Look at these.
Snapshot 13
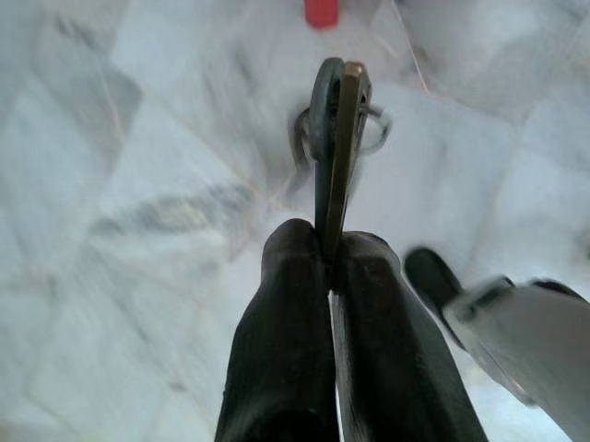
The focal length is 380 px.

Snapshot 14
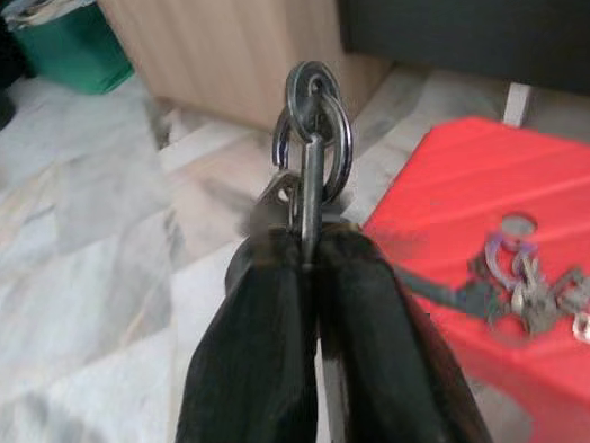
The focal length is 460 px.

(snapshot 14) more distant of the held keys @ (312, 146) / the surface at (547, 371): the surface at (547, 371)
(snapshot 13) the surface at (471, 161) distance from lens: 0.64 m
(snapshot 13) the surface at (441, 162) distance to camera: 0.65 m
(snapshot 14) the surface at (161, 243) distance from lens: 1.08 m
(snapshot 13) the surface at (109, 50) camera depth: 0.83 m
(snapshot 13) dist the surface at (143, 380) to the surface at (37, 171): 0.55 m
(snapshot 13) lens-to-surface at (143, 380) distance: 0.79 m
